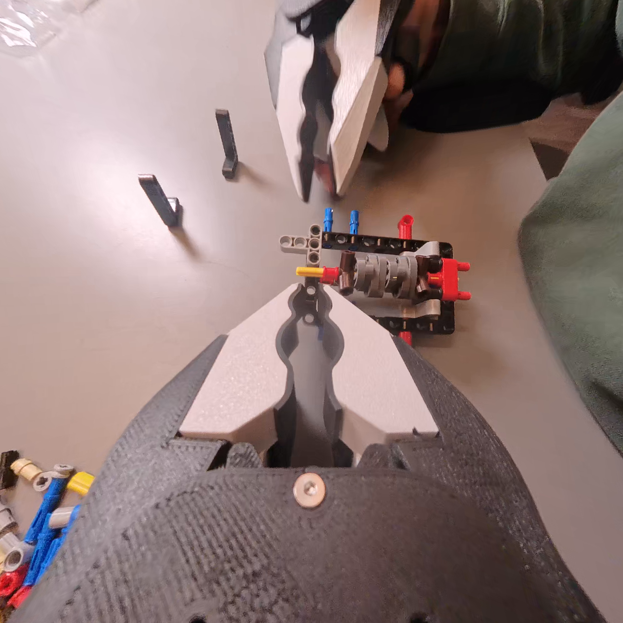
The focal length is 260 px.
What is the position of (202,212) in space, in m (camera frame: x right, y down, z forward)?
(-0.081, -0.074, 0.195)

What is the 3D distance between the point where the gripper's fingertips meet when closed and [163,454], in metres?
0.11

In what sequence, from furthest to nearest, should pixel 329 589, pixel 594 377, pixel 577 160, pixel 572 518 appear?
1. pixel 577 160
2. pixel 594 377
3. pixel 572 518
4. pixel 329 589

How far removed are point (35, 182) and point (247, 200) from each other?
0.509 ft

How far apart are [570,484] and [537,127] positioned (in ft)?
1.15

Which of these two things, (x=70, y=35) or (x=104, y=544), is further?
(x=70, y=35)

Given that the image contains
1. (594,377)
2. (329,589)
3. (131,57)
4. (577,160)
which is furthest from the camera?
(131,57)

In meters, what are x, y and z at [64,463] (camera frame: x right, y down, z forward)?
(-0.121, 0.075, 0.128)

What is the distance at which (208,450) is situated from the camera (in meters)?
0.06

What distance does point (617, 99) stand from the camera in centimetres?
17.5

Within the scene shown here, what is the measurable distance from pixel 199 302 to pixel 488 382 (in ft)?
0.61

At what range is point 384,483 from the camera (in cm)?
5.1

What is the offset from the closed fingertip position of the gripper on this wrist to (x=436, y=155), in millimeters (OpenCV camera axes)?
(115, -130, 88)

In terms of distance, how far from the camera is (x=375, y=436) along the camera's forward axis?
6.5 cm

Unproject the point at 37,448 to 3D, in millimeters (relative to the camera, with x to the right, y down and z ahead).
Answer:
(-135, 68, 129)

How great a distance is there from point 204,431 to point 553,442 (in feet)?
0.62

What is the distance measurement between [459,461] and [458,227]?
7.82 inches

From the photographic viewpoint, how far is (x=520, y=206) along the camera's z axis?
0.22 metres

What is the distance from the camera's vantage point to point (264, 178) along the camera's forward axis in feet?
0.70

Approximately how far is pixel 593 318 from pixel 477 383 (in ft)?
0.28

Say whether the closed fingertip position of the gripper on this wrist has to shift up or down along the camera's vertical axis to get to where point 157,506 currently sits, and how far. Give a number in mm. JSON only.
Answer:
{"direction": "down", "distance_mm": 50}

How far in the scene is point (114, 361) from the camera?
14.8 cm

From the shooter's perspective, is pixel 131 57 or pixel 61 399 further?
pixel 131 57

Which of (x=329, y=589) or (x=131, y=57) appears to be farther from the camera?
(x=131, y=57)

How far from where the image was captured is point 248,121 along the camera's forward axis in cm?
23.9

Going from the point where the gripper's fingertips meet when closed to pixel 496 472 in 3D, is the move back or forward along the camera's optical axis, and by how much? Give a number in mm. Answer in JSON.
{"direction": "back", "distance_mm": 96}

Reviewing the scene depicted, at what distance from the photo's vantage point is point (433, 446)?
62mm
